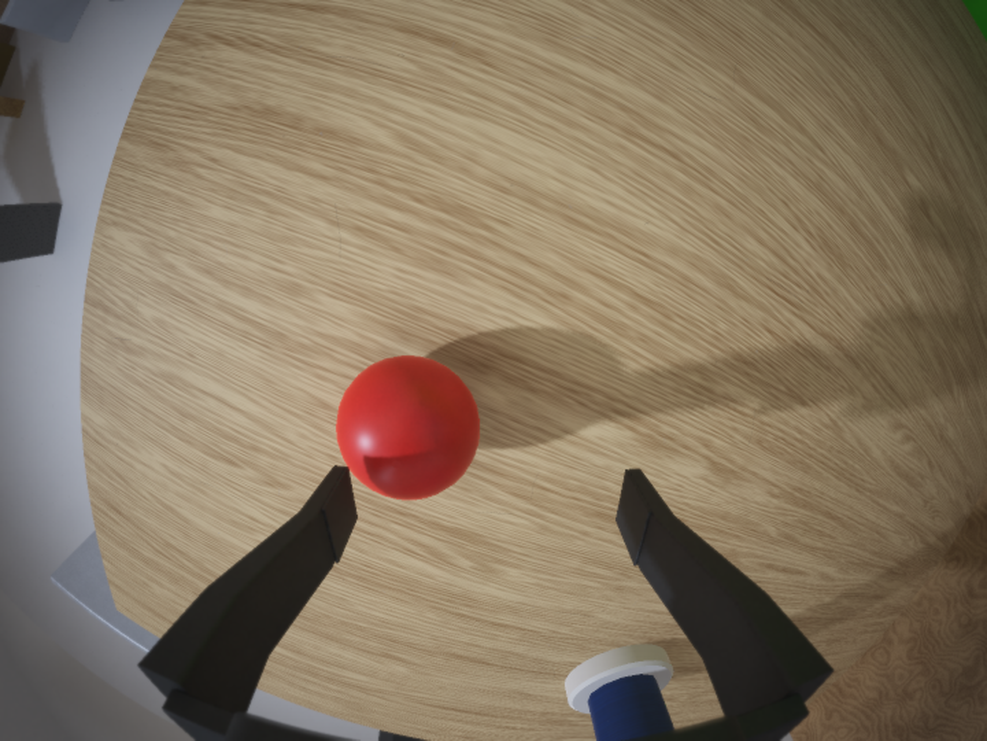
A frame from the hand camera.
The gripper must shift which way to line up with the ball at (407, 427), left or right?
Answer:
The lateral correction needed for the ball at (407, 427) is to the left.
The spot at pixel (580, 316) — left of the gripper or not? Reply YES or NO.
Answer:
NO.
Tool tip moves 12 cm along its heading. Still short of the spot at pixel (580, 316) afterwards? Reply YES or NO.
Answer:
NO.
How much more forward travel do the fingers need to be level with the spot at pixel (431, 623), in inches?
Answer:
In the pointing direction, the distance still to close between the jaws and the spot at pixel (431, 623) is 2 in.
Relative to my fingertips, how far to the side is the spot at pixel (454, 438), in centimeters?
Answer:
The lateral shift required before the jaws line up with the spot at pixel (454, 438) is 1 cm left.
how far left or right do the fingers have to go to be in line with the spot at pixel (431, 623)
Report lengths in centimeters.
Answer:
I need to move sideways to line up with the spot at pixel (431, 623), and the move is 4 cm left.
